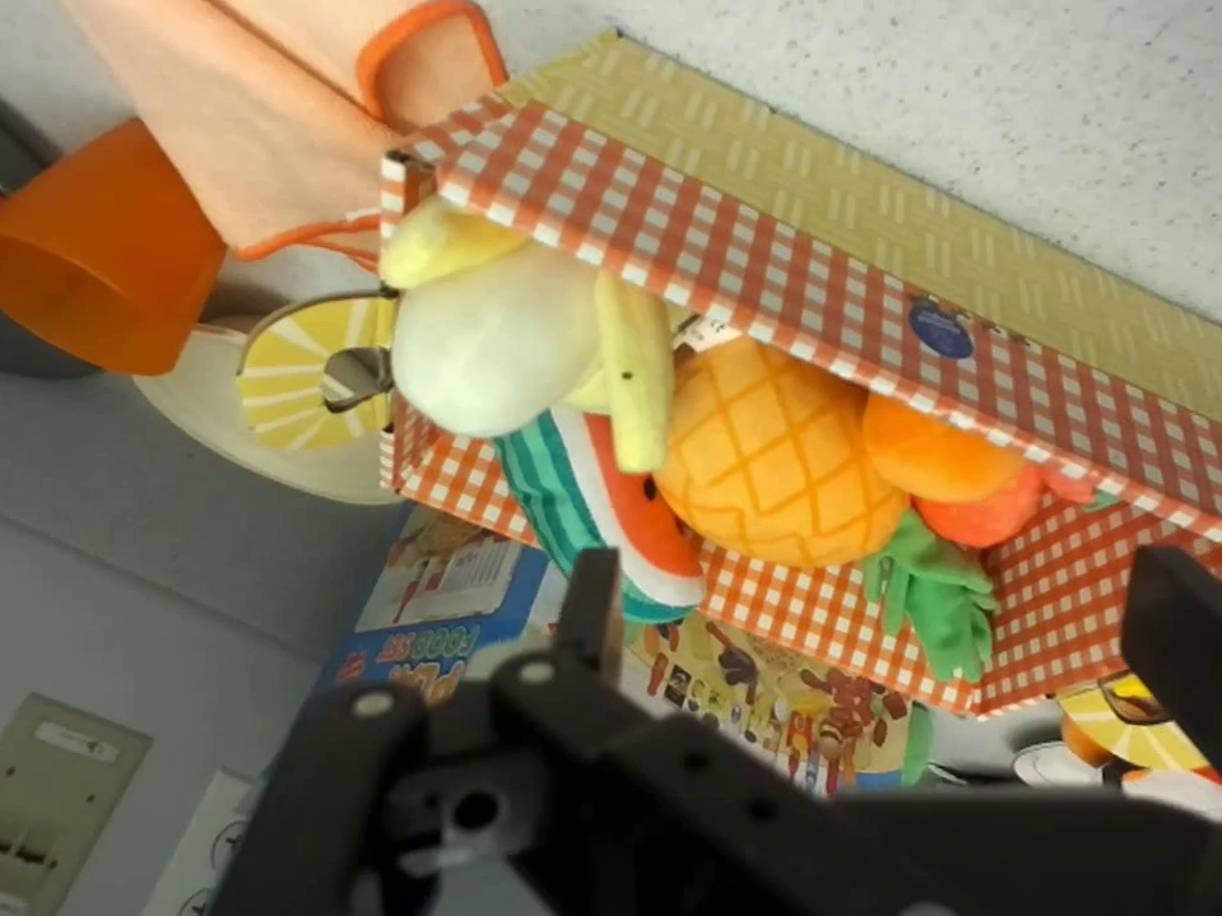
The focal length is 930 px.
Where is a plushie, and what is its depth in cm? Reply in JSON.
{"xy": [590, 506], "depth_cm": 31.9}
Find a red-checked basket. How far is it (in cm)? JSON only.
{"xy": [1220, 497], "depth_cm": 23.7}
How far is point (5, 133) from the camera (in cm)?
37.7
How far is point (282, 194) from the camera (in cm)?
33.5
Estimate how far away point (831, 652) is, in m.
0.38
